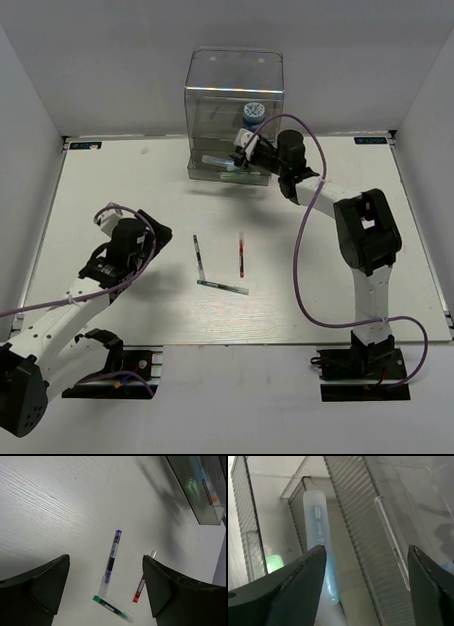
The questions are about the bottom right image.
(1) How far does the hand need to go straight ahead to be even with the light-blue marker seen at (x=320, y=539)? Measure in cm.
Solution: roughly 6.1 centimeters
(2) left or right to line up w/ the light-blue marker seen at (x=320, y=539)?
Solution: left
